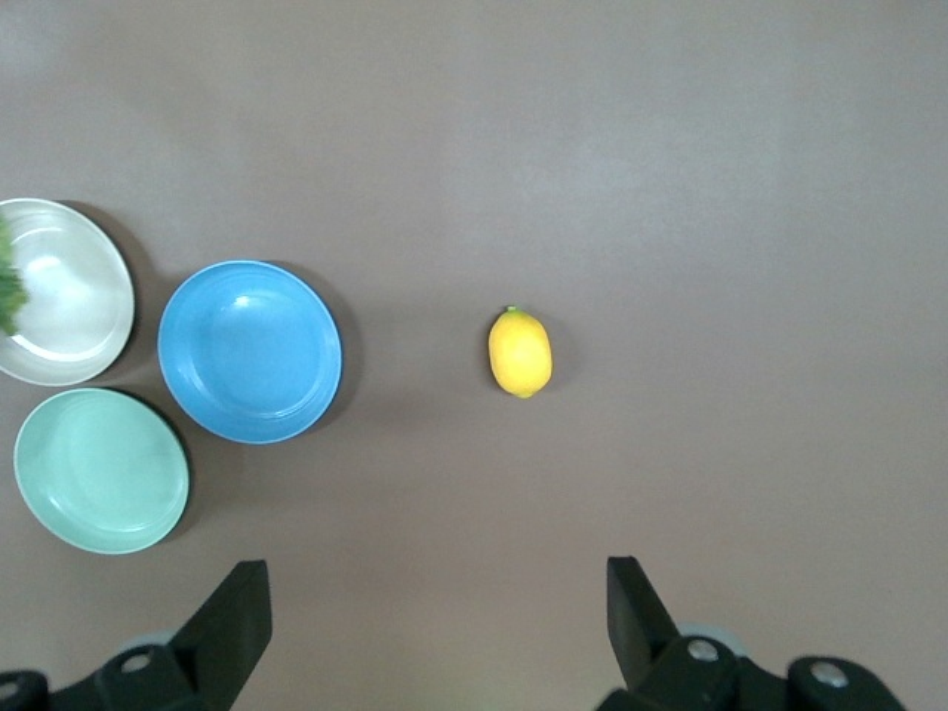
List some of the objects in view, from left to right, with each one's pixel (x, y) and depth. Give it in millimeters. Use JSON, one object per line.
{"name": "green leafy vegetable", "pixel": [14, 295], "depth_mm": 608}
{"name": "white plate", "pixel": [77, 316], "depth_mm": 617}
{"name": "mint green plate", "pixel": [99, 470], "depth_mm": 655}
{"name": "blue plate", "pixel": [248, 350], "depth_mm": 619}
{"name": "yellow lemon", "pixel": [519, 344], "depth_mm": 545}

